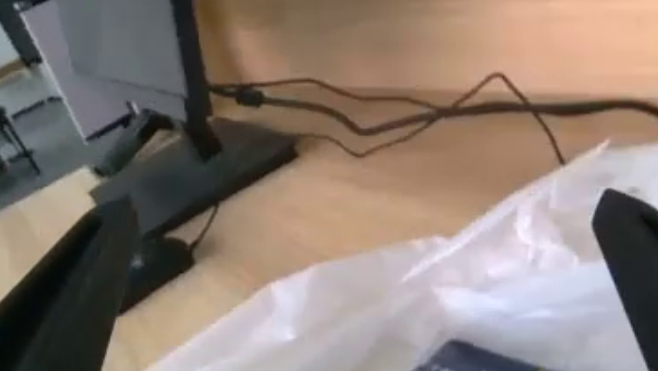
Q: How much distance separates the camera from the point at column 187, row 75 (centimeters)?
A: 36.7 centimeters
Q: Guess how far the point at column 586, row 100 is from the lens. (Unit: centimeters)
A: 41.5 centimeters
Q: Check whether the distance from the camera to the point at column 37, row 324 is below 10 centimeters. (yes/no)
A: Yes
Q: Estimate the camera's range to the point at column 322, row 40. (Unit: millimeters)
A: 624 millimeters
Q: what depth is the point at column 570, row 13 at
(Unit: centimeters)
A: 39.0 centimeters
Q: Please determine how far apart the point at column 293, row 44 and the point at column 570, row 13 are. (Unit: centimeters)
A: 34.0 centimeters
